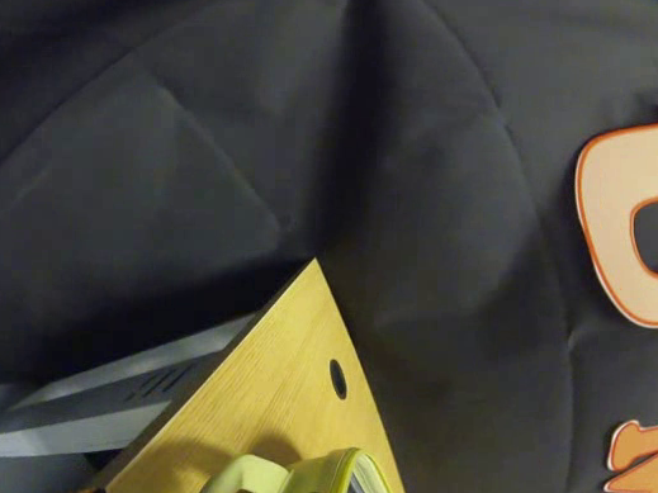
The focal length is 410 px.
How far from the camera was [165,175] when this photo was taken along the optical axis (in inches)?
20.64

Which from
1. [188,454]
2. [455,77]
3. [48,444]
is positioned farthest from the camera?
[455,77]

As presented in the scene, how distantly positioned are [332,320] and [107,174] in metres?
0.39

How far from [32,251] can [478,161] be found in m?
0.67

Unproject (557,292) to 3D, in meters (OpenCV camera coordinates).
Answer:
(0.345, 0.052, 0.536)

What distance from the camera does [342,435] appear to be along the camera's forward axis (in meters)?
0.42

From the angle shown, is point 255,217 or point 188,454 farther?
point 255,217

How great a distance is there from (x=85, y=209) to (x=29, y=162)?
11.8 cm

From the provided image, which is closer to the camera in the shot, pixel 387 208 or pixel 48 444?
pixel 48 444

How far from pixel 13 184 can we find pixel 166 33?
326 mm

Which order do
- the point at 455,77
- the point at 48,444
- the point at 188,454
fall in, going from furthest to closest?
the point at 455,77 > the point at 48,444 > the point at 188,454

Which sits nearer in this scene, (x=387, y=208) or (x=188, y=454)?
(x=188, y=454)

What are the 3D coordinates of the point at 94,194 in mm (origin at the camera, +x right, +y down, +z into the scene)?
(-321, -98, 503)

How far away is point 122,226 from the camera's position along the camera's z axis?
1.761 feet

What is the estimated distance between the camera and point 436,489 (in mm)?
649

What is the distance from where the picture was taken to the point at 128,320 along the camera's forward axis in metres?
0.62

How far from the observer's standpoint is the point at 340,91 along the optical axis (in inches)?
20.35

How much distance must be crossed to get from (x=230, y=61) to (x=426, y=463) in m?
0.80

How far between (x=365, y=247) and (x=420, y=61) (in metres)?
0.32

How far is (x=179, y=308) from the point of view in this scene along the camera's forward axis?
634 mm

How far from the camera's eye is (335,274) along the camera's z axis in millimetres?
617

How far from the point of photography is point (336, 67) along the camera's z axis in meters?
0.50

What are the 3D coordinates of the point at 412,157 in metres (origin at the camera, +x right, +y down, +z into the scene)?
(0.118, -0.138, 0.536)
